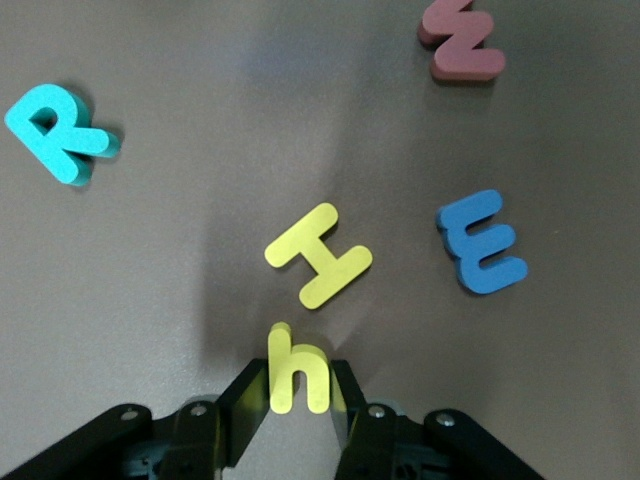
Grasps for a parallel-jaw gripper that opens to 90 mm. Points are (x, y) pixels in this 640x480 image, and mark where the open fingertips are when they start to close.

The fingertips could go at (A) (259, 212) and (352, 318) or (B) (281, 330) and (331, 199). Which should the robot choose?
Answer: A

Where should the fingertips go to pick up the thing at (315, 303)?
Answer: [[244, 222], [391, 286]]

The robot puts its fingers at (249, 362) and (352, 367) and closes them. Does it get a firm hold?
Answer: Yes

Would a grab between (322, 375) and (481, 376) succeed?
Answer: No

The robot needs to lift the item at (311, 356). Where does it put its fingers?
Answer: [[245, 367], [356, 365]]

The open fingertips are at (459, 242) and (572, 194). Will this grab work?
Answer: No

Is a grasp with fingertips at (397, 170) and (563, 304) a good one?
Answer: Yes

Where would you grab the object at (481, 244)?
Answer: [[421, 265], [534, 219]]

